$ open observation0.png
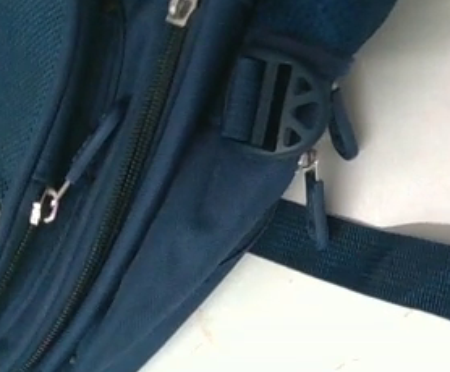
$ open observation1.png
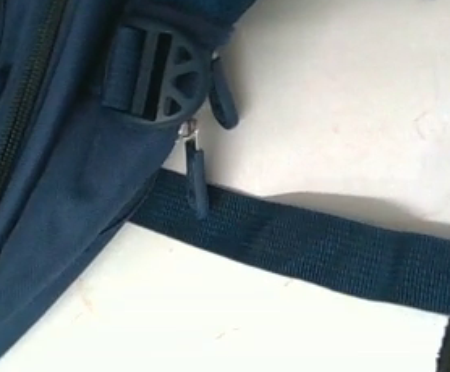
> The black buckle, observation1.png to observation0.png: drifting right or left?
right
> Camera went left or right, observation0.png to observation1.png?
right
